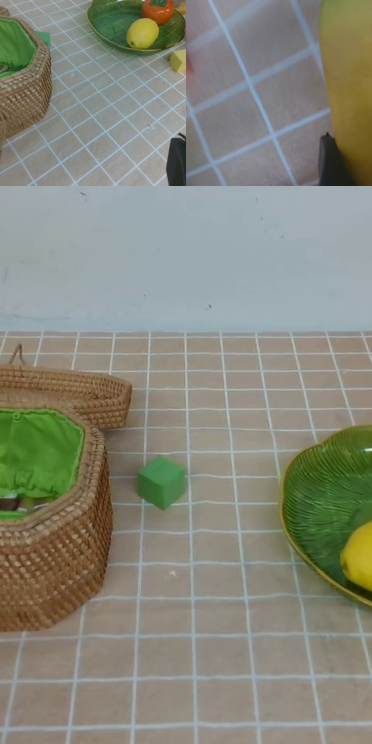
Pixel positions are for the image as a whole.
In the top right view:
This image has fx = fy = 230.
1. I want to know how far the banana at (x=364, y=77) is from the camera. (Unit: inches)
3.4 in.
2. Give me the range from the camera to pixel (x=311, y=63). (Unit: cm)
16.8 cm.
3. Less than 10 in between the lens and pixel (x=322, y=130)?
Yep.
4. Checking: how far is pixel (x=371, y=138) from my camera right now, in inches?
3.4 in.
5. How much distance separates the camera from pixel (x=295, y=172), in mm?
176 mm.
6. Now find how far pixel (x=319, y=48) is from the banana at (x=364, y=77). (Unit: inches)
3.4 in.
